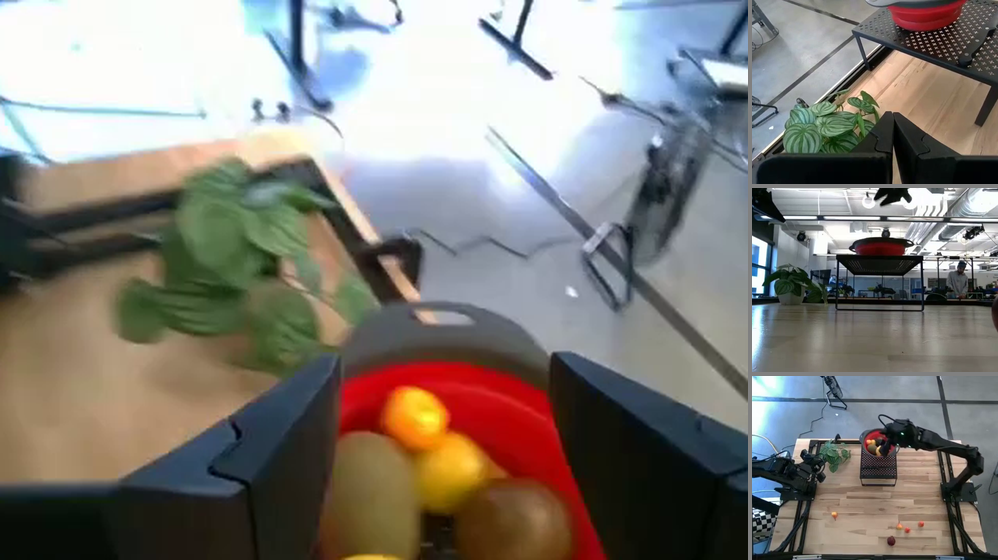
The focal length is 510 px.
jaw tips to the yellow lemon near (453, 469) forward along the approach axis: 4 inches
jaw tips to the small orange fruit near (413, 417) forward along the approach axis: 4 inches
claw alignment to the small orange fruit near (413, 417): left: 0 inches, down: 4 inches
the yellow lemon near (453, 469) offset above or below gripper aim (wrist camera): down: 5 inches
